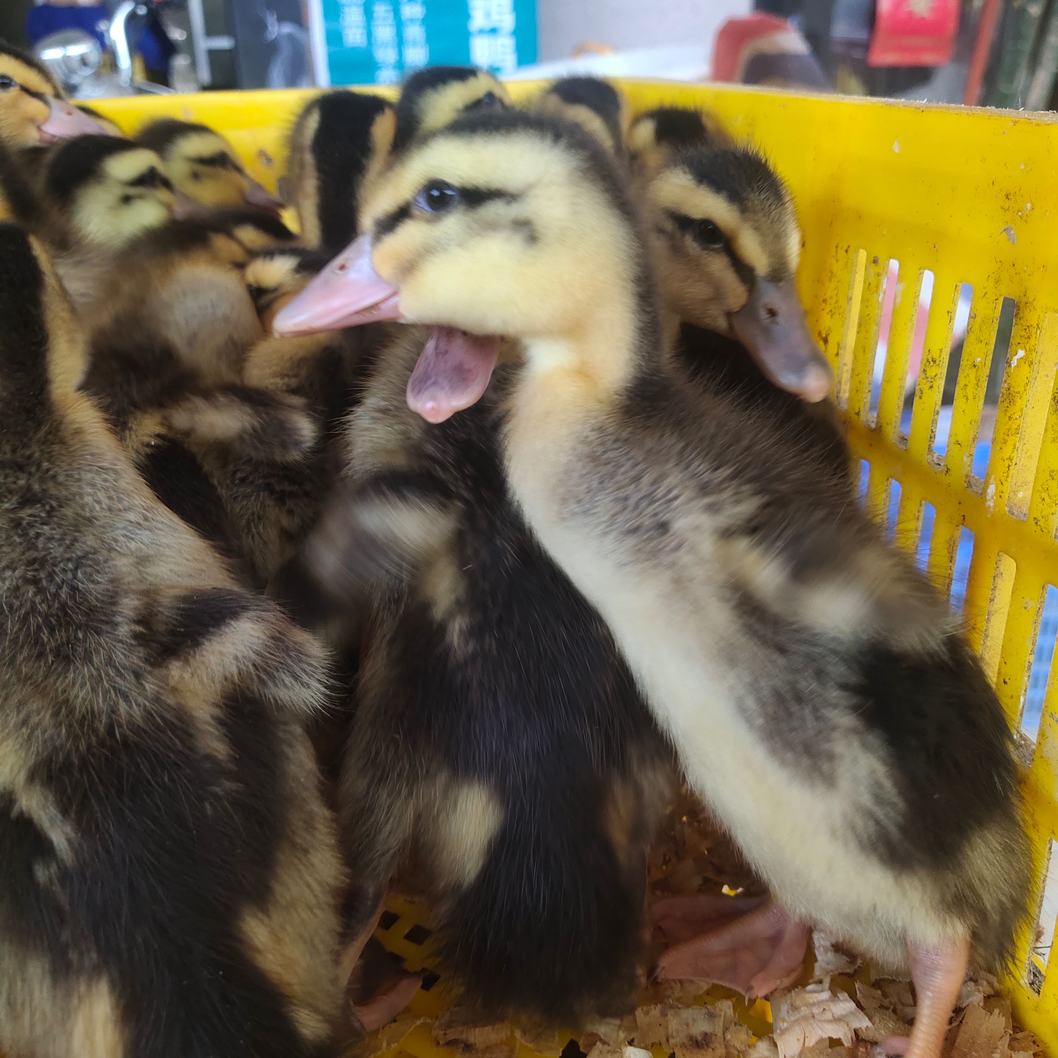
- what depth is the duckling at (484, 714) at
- ~13.6in
